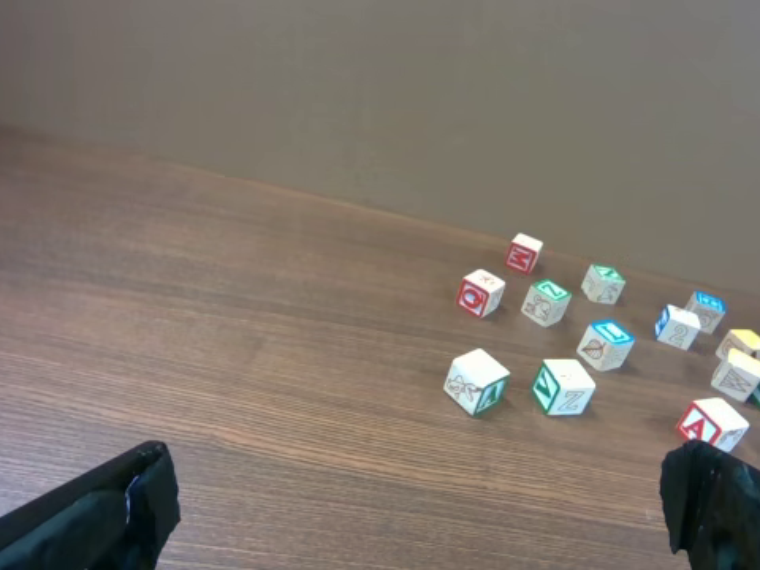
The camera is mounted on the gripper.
In this view, are the fingertips located to the right of the red-lettered cube at (482, 287)? True or false?
False.
Is the straight-line distance from the robot's fingertips to the small wooden cube at (478, 374) more than 40 cm? True or false?
False.
If you start at the small wooden cube at (478, 374) and move toward the red-lettered cube at (482, 287) in the picture, do you go down or up?
up
Does 80 cm of forward motion overshoot the red-lettered cube at (482, 287), in terms of where the gripper's fingertips end up? True or false?
True.
